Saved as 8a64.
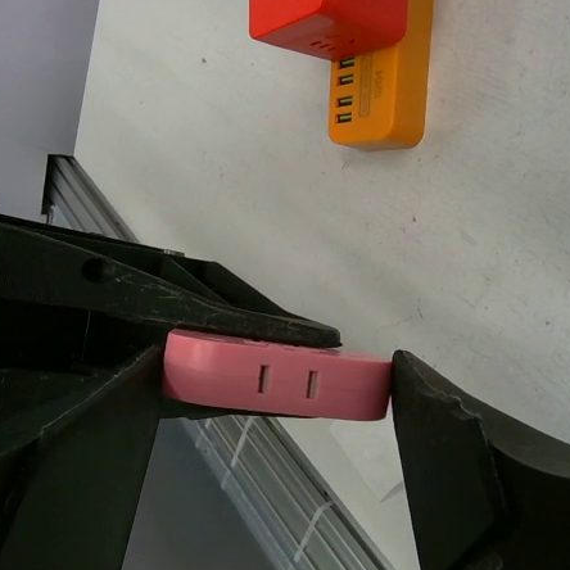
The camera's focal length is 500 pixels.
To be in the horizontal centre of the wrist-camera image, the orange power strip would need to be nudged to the left.
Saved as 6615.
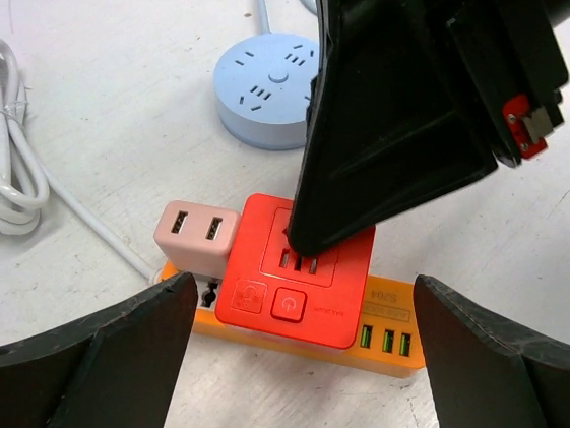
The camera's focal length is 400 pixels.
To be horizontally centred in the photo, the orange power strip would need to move left.
